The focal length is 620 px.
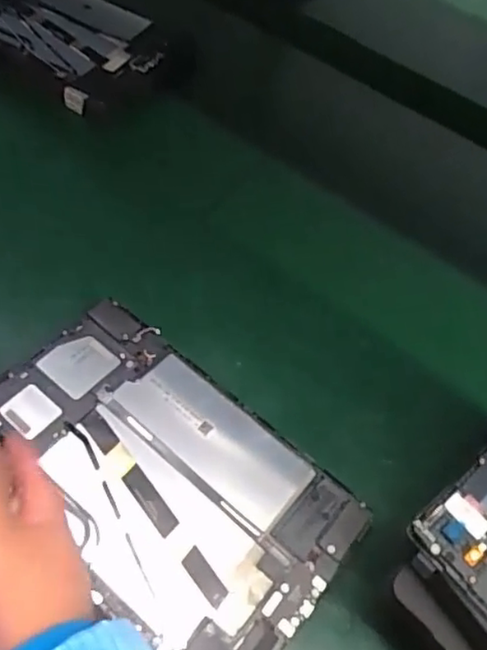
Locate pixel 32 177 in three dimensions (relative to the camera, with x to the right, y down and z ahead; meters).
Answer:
(-0.200, -0.140, 0.582)

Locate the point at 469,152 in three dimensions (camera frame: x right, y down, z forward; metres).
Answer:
(0.242, -0.185, 0.658)

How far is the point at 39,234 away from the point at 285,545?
34.8 cm

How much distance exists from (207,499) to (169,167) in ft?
1.204

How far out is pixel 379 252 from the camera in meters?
0.565

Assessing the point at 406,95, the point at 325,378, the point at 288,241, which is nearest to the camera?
the point at 325,378

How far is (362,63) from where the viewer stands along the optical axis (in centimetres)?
73.4

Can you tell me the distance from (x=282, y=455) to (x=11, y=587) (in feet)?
0.613

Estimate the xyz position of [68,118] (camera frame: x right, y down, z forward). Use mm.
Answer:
(-176, -209, 617)

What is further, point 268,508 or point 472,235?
point 472,235

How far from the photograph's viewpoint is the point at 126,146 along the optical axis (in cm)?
63.1

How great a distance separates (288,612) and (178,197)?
0.403 metres

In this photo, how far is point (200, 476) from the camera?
394 mm

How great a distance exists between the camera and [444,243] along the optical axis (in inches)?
27.56

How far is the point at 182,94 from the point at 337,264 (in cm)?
25.7

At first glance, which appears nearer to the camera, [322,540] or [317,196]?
[322,540]

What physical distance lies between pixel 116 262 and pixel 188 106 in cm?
20.2

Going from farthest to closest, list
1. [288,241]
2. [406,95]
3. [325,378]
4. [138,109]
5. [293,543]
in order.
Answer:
1. [406,95]
2. [138,109]
3. [288,241]
4. [325,378]
5. [293,543]

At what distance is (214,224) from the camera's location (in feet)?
1.981

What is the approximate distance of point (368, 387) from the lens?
0.486m

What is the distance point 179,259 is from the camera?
1.888ft

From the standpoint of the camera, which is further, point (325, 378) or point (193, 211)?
point (193, 211)

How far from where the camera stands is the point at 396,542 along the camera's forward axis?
0.408m
